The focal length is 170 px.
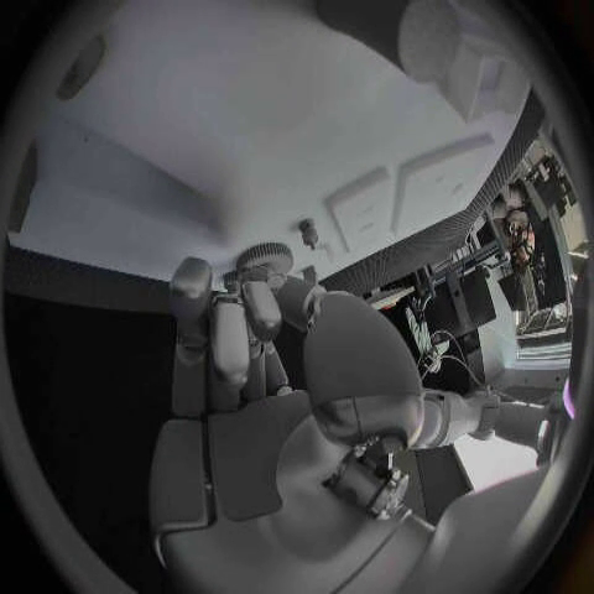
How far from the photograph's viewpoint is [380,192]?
0.379 ft

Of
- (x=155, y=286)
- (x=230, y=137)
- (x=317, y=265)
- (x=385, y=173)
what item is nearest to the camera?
(x=230, y=137)

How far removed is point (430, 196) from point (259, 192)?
17.8 centimetres

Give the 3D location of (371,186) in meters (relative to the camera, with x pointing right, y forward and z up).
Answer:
(0.060, 0.107, 0.067)

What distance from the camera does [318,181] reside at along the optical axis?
100mm

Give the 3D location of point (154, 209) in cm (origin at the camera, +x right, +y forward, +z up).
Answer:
(-8.4, 7.5, 4.3)

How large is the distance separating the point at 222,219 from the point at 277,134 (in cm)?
6.3

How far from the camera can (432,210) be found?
0.164 m

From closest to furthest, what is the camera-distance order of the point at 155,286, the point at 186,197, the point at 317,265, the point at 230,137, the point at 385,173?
the point at 230,137, the point at 186,197, the point at 385,173, the point at 155,286, the point at 317,265

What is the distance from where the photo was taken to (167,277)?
0.146 meters

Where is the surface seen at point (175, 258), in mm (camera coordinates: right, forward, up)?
(-103, 123, 27)

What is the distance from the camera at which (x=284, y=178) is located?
9.1 centimetres

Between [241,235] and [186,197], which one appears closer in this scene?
[186,197]

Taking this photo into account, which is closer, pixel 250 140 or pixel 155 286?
pixel 250 140

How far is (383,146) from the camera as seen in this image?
0.260 feet

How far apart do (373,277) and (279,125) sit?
1.409ft

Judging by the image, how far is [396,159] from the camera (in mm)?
89

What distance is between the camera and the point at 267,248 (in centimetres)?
15.0

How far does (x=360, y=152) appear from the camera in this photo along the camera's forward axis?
8.3 cm

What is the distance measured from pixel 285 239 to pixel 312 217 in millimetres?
32

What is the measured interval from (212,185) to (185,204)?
2.2 cm

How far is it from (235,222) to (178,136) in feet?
0.223

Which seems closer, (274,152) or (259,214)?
(274,152)
